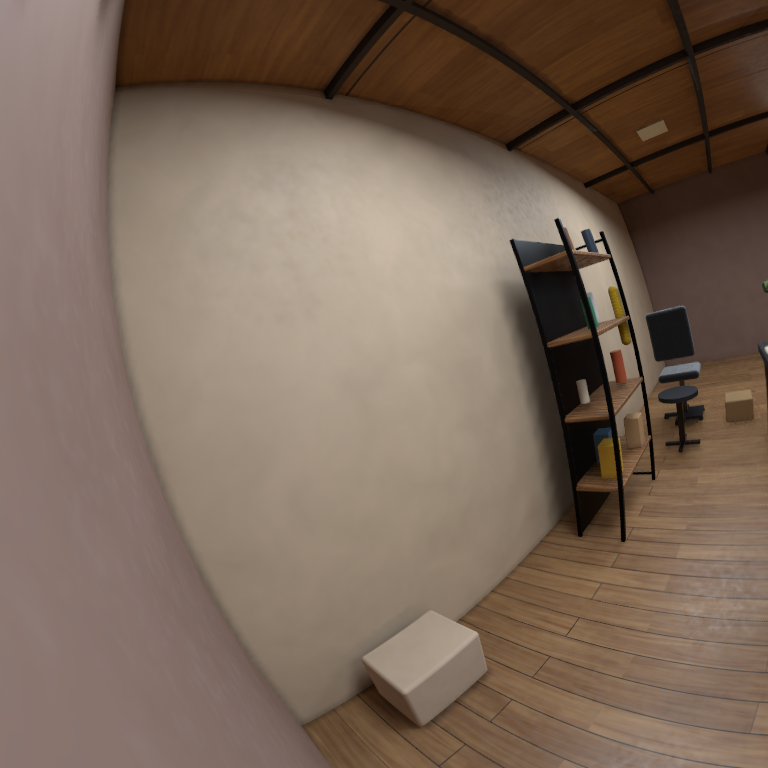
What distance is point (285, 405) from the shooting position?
1.295m

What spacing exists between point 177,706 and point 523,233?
9.857 ft

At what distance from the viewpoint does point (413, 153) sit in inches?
74.74

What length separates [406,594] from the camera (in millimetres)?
1478

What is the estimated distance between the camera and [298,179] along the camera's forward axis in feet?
4.696

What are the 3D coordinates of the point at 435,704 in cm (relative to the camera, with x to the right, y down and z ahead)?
(20.9, 129.9, 101.5)

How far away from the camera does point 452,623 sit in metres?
1.286

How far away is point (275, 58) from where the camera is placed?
3.931ft

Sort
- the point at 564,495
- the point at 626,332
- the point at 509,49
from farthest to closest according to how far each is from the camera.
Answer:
the point at 564,495, the point at 626,332, the point at 509,49

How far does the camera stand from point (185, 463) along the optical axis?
1060 mm

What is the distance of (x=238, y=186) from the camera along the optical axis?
126.5 centimetres

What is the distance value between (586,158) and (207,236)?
4.113 m

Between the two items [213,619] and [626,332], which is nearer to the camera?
[213,619]

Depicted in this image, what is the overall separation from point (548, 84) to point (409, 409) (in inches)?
101.09

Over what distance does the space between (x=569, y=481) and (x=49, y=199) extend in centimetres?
298.4

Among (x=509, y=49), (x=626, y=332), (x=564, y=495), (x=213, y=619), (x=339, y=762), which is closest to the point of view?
(x=213, y=619)

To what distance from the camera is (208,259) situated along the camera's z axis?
117.8 cm

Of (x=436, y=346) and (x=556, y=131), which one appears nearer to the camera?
(x=436, y=346)

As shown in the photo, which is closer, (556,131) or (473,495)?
(473,495)

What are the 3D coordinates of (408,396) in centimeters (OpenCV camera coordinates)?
(11.2, 5.7, 162.3)

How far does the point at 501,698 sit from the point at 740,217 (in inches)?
272.64

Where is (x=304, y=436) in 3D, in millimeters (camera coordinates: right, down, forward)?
(-303, 200, 1322)

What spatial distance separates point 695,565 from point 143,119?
11.364ft
